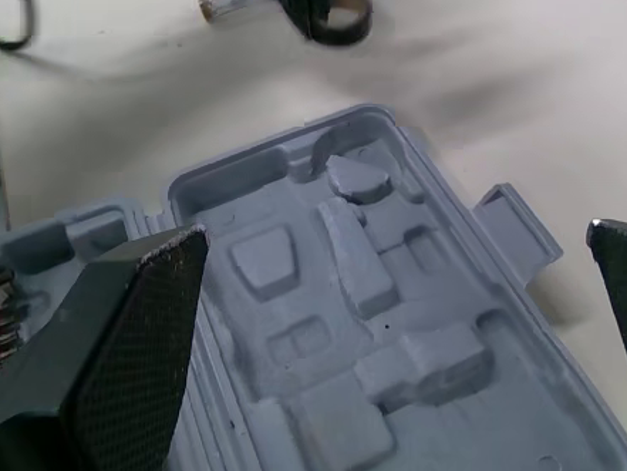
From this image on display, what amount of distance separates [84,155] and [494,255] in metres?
0.215

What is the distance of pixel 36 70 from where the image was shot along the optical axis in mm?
342

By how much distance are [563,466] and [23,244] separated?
0.233 meters

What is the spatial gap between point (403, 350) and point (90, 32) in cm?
28.7

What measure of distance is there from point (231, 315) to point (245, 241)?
35 mm

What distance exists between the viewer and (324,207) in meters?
0.256

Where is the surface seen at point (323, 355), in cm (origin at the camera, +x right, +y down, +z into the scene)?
(0.4, 4.6, 22.0)

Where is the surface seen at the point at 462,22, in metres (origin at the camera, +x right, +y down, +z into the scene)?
(0.092, -0.131, 0.330)

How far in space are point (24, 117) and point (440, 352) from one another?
26.4cm

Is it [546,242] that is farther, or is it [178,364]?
[546,242]

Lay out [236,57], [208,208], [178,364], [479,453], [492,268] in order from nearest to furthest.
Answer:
[178,364], [479,453], [492,268], [208,208], [236,57]

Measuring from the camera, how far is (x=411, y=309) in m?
0.226

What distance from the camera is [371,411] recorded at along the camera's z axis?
0.206 meters

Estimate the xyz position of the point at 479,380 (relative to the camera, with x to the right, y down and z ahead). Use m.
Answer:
(0.063, 0.055, 0.211)

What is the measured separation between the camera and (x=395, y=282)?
0.233 m

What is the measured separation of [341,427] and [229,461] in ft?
0.134

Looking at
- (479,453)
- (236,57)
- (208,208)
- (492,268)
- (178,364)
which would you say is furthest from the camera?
(236,57)

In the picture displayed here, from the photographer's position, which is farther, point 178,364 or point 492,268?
point 492,268

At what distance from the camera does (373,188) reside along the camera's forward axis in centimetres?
26.0

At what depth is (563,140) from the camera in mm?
275

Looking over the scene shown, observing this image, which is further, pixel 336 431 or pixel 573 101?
pixel 573 101

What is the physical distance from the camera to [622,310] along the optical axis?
9.2cm

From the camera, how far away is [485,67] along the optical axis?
307 millimetres
